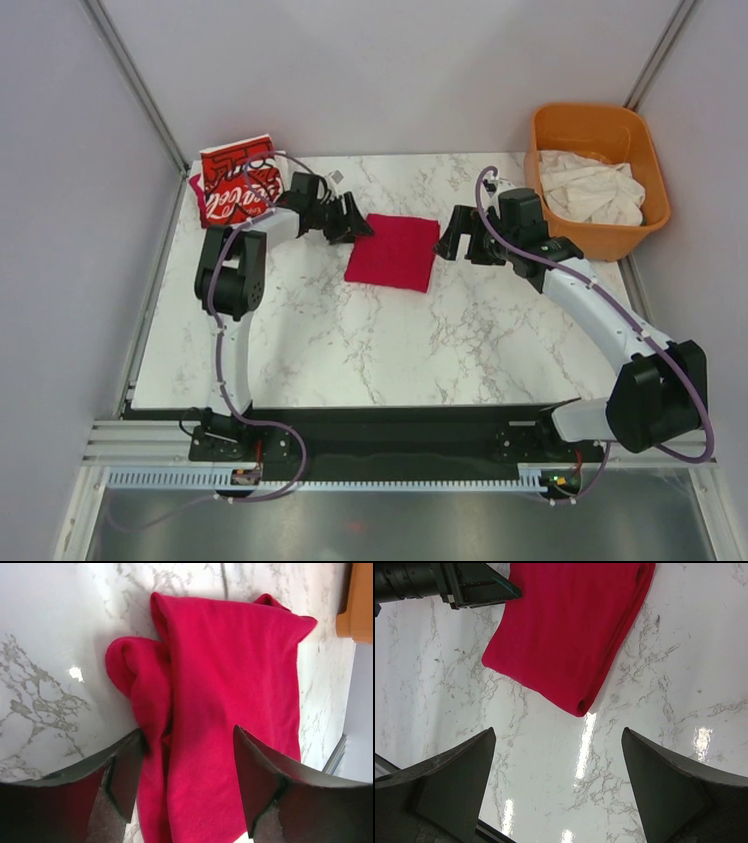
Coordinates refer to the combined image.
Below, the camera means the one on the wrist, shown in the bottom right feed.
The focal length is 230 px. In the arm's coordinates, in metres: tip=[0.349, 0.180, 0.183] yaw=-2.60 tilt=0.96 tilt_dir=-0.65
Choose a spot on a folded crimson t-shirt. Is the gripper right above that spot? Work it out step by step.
Folded crimson t-shirt: pixel (567, 627)
Going straight down, the gripper lands at: (619, 719)
Gap right in the image ≈ -0.056 m
Gap up in the image ≈ 0.118 m
Image right, in the arm's axes = (cos(yaw), sin(yaw)) = (cos(-2.60), sin(-2.60)) = (-0.857, -0.516)
Image up, in the arm's axes = (-sin(yaw), cos(yaw)) = (0.516, -0.857)
Move = gap right · image right + gap up · image up = -0.056 · (-0.857, -0.516) + 0.118 · (0.516, -0.857) = (0.109, -0.072) m
Goal = tip + move = (0.349, 0.180) + (0.109, -0.072) = (0.458, 0.108) m
Length of the move = √(0.109² + (-0.072)²) = 0.131 m
Lined up (within 0.02 m)? 0.131 ≥ 0.02, so no
